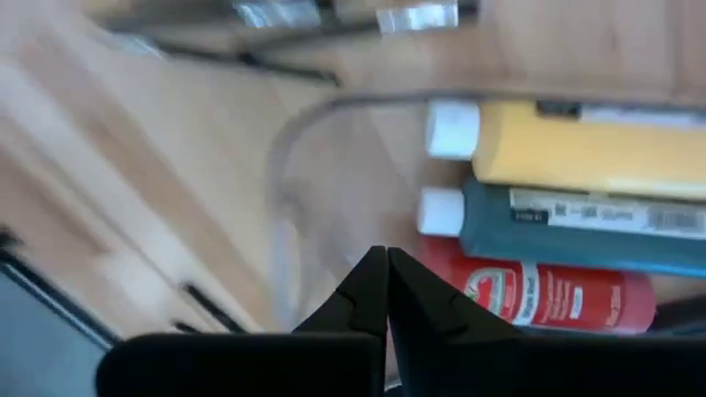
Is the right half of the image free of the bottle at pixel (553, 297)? no
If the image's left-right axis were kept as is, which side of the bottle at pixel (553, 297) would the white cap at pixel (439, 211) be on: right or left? left
